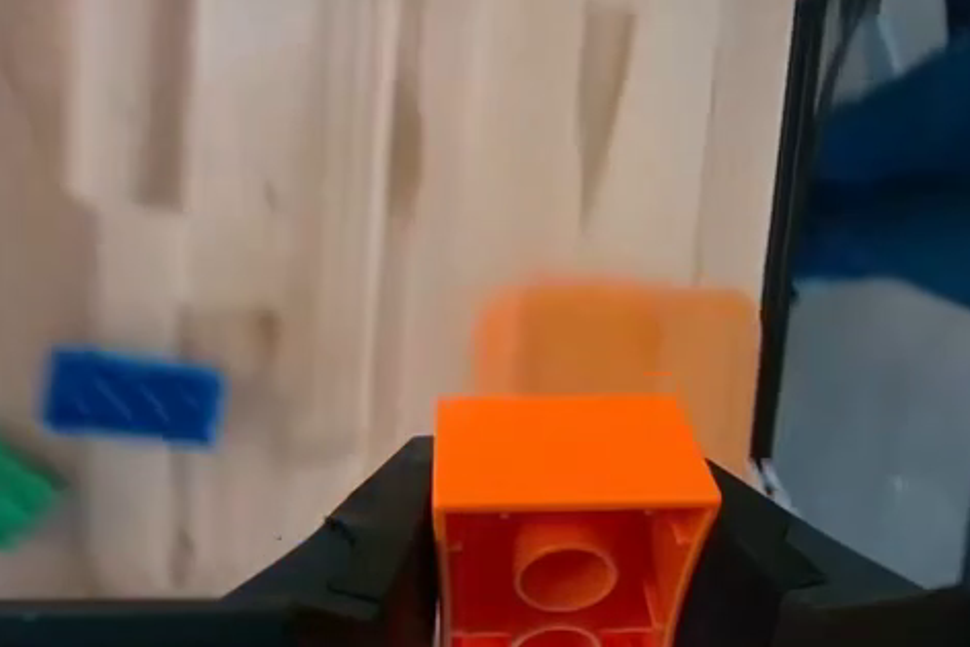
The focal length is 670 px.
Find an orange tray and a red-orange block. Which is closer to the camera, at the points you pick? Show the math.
Orange tray: pixel (613, 339), depth: about 36.4 cm
Red-orange block: pixel (576, 465), depth: about 7.7 cm
Comparison: 7.7 < 36.4
Closer: red-orange block
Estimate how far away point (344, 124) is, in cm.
30.3
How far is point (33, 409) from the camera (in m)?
0.27
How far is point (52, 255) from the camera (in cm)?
27.0
